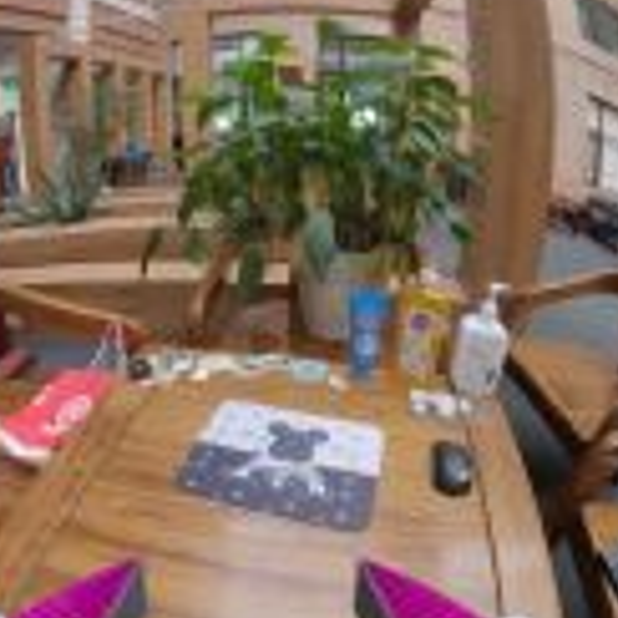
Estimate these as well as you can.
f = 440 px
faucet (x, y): no faucet in view
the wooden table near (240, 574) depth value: 15.6 inches
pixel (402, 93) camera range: 40.9 inches
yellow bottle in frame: YES
